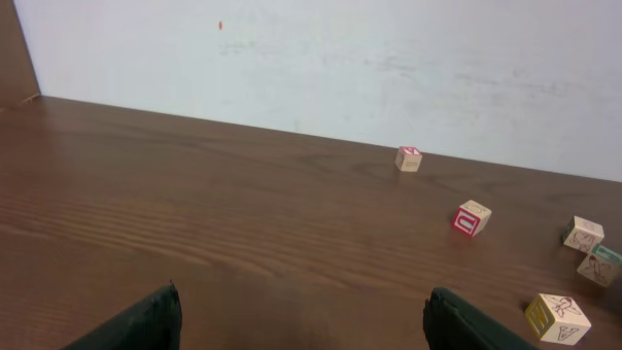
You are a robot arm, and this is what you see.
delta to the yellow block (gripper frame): 21.4 cm right; 14.9 cm down; 13.0 cm forward
